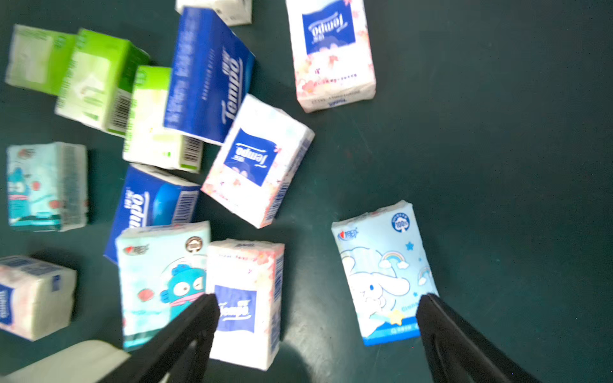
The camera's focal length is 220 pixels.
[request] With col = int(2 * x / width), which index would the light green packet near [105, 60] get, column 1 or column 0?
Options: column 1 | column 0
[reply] column 0
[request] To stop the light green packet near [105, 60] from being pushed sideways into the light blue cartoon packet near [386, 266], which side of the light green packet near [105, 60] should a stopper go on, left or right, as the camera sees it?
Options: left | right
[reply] right
